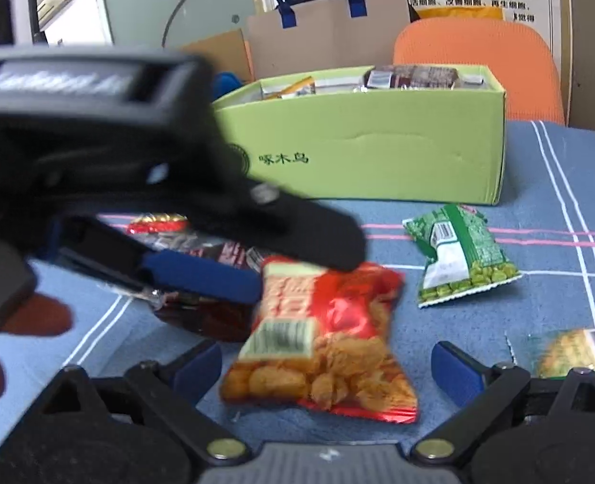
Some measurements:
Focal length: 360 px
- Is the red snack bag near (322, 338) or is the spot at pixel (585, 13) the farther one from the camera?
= spot at pixel (585, 13)
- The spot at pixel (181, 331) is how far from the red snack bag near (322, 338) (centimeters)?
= 10.6
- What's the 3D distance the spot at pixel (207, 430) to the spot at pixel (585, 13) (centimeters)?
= 118.9
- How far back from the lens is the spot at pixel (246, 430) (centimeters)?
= 14.4
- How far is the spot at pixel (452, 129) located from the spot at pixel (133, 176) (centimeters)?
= 22.1
